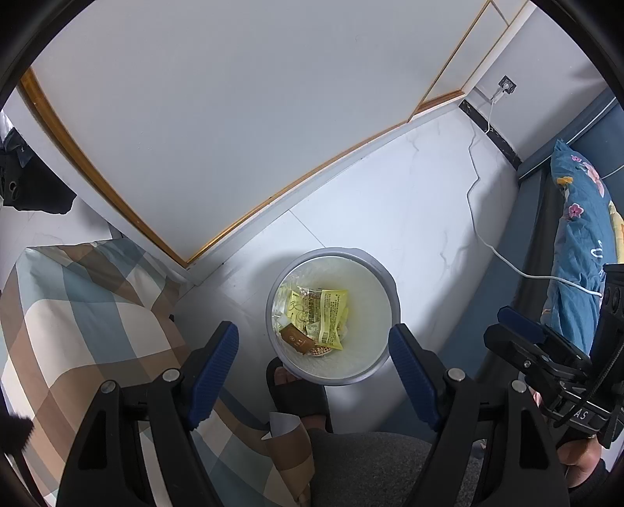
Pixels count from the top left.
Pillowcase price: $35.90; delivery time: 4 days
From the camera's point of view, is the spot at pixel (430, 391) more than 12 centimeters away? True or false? False
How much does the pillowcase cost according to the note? The pillowcase costs $35.90.
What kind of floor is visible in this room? The floor is white tile with faint grey marble-like veins.
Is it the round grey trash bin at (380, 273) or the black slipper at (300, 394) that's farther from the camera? The black slipper
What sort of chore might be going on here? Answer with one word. Cleaning
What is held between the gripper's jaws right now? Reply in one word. Nothing
